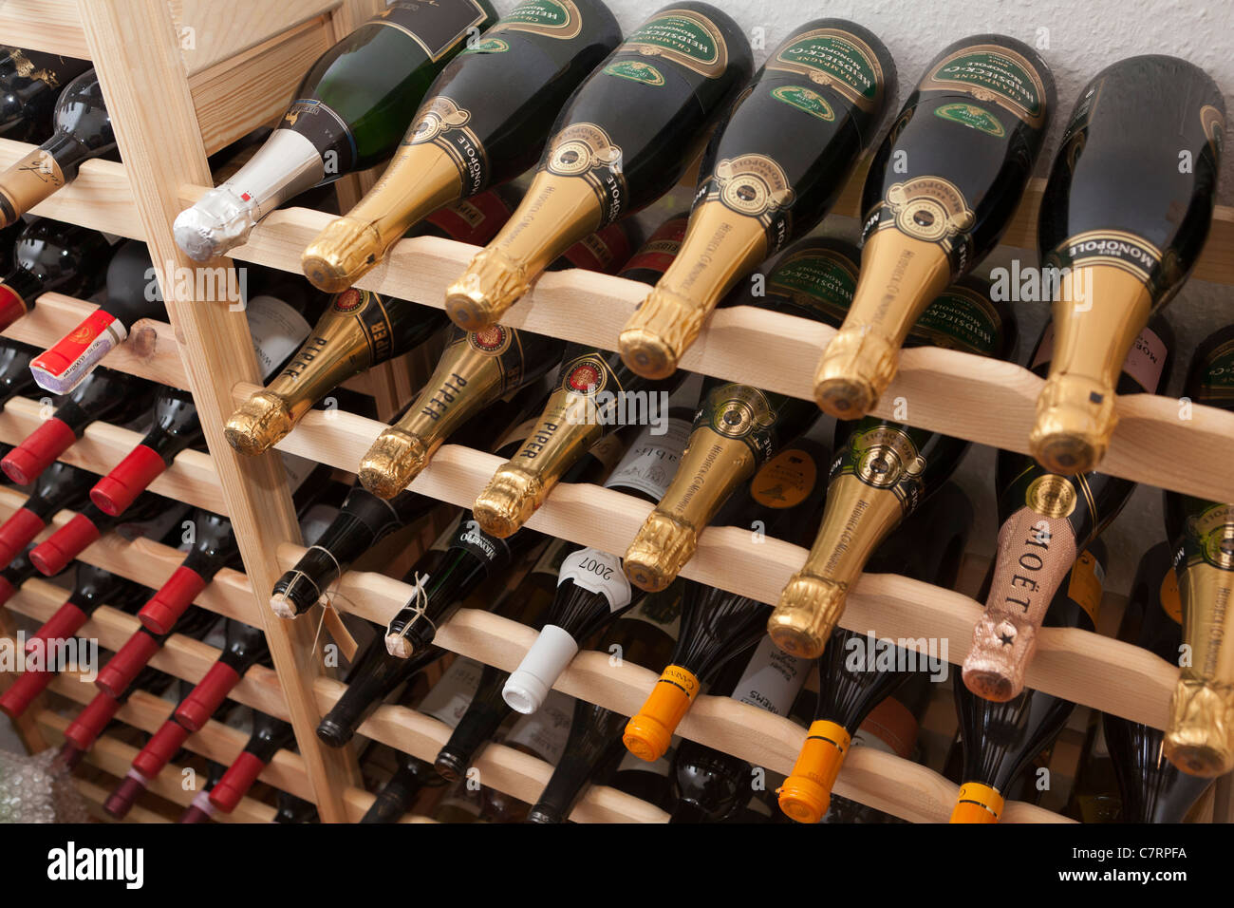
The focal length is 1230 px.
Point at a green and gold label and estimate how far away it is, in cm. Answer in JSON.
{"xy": [994, 81], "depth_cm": 80.6}
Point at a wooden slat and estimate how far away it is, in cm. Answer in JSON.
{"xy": [747, 572], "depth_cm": 80.6}
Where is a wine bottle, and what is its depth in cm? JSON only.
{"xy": [1122, 237], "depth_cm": 70.3}
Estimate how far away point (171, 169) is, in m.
0.84
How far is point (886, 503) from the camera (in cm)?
81.5
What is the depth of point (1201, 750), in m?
0.67
